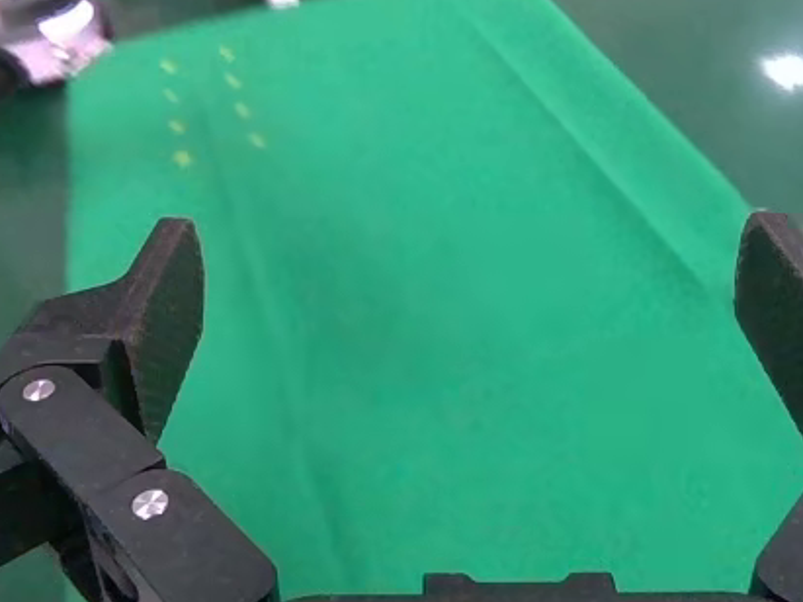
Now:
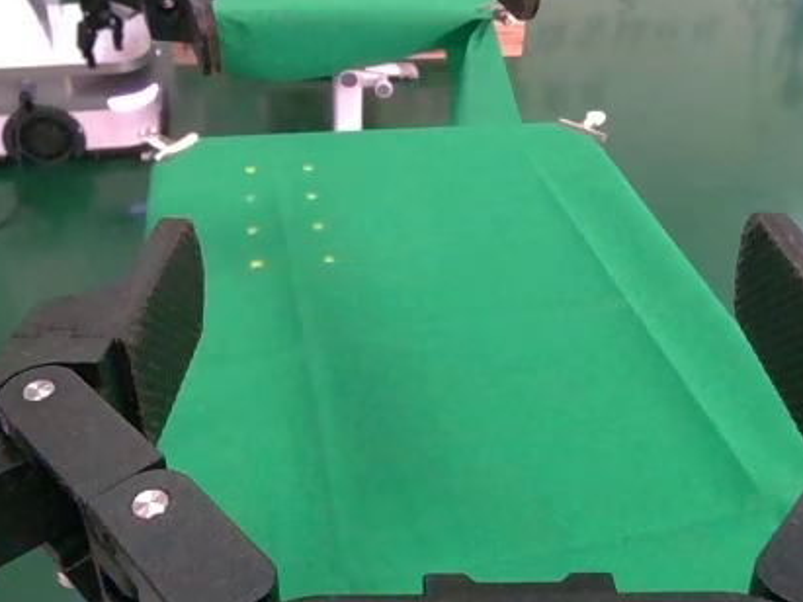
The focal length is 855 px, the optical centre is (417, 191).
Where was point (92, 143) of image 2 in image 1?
[37, 75]
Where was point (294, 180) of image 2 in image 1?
[214, 69]
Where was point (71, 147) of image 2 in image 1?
[16, 83]
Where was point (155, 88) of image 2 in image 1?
[88, 6]
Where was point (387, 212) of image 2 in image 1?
[317, 87]
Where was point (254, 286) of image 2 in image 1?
[187, 186]
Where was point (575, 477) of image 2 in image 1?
[529, 320]
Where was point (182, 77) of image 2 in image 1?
out of view
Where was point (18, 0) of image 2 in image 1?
out of view
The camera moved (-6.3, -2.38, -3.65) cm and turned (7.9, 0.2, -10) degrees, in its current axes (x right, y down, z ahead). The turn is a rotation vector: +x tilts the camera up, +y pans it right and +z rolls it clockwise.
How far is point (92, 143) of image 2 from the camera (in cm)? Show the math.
Match in image 1: (37, 75)
Lens distortion: small
With the camera's turn undone = (37, 75) rotated by (-7.9, -0.2, 10) degrees = (54, 129)
Disparity in x = 54 - 92 = -38 px
Pixels from centre = 54 - 417 = -363 px
Depth = (focal length * move right - pixels from centre * move ahead) / disparity = (855 * (-6.3) - (-363) * (-3.65)) / (-38) = (-5386.5 - 1324.95) / (-38) = -6711.45 / (-38) = 176.6 cm
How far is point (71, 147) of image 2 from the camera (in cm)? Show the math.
Match in image 1: (16, 83)
Lens distortion: small
With the camera's turn undone = (16, 83) rotated by (-7.9, -0.2, 10) degrees = (32, 133)
Disparity in x = 32 - 71 = -39 px
Pixels from centre = 32 - 417 = -385 px
Depth = (focal length * move right - pixels from centre * move ahead) / disparity = (855 * (-6.3) - (-385) * (-3.65)) / (-39) = (-5386.5 - 1405.25) / (-39) = -6791.75 / (-39) = 174.1 cm
